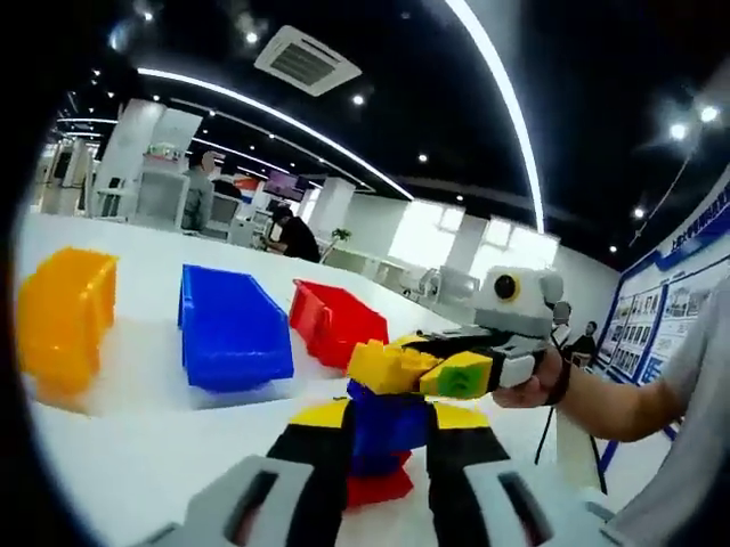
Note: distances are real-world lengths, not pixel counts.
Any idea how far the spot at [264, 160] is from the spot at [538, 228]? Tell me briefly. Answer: About 610 cm apart.
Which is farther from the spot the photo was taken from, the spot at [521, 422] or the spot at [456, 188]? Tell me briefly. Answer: Looks like the spot at [456, 188].
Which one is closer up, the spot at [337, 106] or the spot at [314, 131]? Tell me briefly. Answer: The spot at [337, 106] is closest.
